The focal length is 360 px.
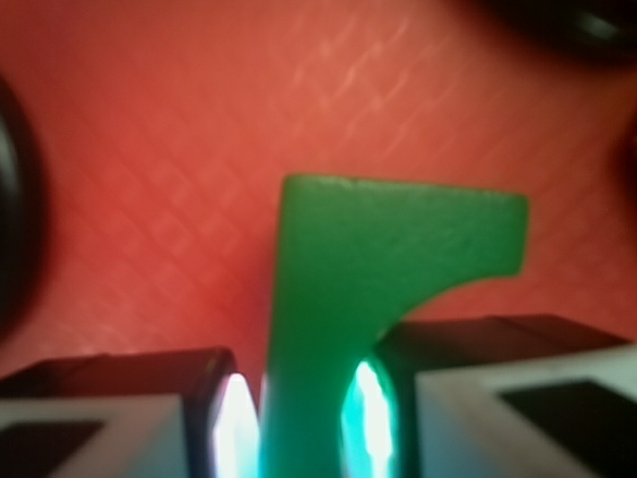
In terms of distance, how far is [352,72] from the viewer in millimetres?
78

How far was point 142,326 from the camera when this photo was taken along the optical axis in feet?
0.266

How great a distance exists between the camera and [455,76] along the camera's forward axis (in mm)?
80

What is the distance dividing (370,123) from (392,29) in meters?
0.021

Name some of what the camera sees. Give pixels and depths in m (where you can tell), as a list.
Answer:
- red tray [186, 123]: 0.078 m
- green block [370, 296]

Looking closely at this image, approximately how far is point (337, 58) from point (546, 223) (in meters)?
0.061

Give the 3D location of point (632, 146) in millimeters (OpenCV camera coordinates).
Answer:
(76, -22, 83)

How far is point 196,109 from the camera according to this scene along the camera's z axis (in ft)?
0.254

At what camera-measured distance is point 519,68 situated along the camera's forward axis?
0.080m

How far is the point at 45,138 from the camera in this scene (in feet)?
0.249

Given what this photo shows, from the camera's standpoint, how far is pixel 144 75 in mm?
76

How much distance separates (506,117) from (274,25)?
55mm

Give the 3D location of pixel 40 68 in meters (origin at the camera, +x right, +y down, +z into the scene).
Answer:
(-0.064, -0.040, 0.075)

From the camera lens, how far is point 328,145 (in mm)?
79

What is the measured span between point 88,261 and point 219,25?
6.1cm
